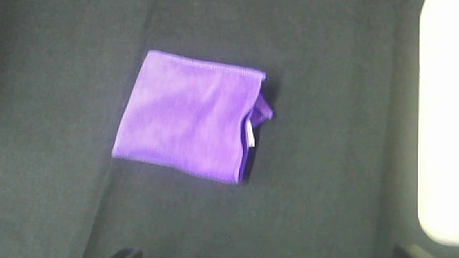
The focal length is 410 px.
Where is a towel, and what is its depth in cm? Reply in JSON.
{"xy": [193, 111], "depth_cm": 51.2}
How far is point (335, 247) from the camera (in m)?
0.471
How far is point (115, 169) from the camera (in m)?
0.524
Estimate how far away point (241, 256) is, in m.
0.481
